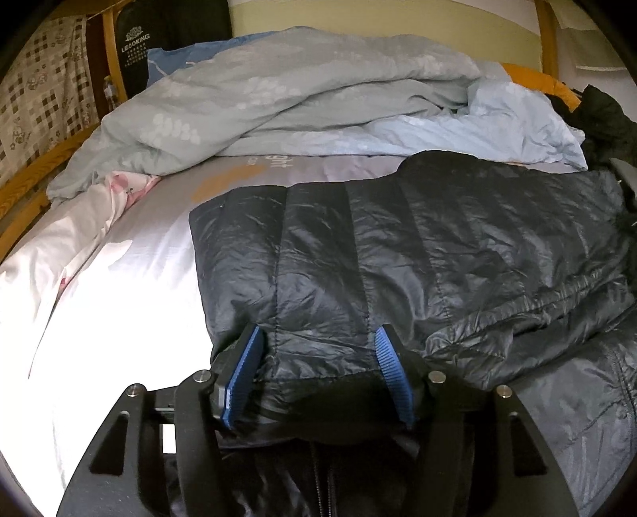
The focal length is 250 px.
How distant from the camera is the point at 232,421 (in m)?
0.06

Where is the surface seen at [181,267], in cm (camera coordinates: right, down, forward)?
(-13.4, 0.2, 21.7)

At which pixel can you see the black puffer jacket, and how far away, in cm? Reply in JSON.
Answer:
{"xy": [418, 254], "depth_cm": 14.0}

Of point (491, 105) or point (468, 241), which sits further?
point (491, 105)

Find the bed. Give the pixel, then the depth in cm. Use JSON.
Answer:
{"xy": [119, 302], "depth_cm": 19.1}

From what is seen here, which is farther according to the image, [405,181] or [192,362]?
[405,181]

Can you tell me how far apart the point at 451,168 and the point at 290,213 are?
182 mm

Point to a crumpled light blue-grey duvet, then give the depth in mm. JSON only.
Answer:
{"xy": [278, 95], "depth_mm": 386}

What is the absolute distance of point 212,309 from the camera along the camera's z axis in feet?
0.40

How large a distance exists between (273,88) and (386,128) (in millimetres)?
233

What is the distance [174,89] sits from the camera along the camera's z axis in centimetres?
39.6

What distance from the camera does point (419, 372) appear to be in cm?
7.1

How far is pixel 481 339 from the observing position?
10.5cm

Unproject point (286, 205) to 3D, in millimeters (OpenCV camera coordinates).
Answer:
(-21, -41, 163)

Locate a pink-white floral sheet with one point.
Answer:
(80, 222)

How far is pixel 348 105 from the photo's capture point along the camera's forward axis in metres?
0.41

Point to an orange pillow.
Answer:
(534, 78)

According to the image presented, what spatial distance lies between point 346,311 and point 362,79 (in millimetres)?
505

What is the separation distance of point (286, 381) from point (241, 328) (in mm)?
34

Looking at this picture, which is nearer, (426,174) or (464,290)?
(464,290)

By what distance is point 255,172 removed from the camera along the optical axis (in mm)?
380

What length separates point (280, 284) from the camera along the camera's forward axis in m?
0.12
